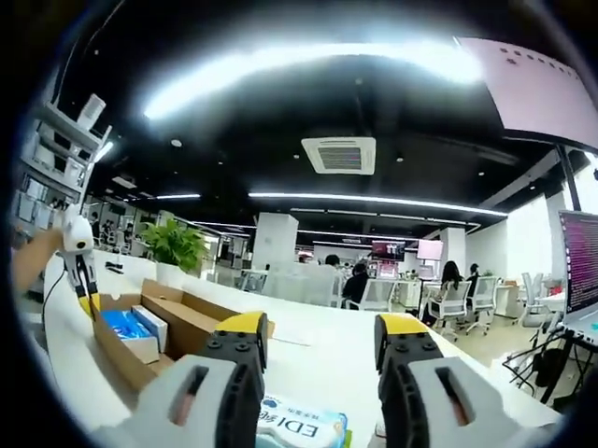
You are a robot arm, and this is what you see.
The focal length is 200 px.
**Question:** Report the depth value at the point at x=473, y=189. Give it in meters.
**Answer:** Depth: 2.937 m.

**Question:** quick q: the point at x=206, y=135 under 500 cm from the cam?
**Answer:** yes

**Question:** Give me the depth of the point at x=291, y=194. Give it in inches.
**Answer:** Somewhere near 165.4 in.

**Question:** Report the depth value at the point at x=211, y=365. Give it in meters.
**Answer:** Around 0.050 m.

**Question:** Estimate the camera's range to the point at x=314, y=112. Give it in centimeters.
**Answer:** Looks like 206.9 cm.

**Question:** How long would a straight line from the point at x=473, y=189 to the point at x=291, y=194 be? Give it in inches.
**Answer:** approx 153.3 in

